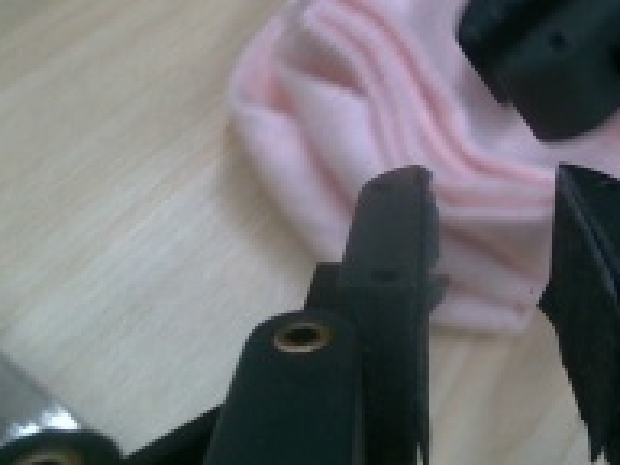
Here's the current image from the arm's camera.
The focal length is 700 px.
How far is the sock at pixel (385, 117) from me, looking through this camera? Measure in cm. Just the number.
11.5
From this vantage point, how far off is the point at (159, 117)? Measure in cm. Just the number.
14.9
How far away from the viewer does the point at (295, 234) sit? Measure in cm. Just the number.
14.2
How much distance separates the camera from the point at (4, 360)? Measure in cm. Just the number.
12.2
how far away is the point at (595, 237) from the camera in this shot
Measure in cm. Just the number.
7.8
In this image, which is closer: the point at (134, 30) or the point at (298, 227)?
point at (298, 227)
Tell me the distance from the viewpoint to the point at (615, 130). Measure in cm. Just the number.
14.0
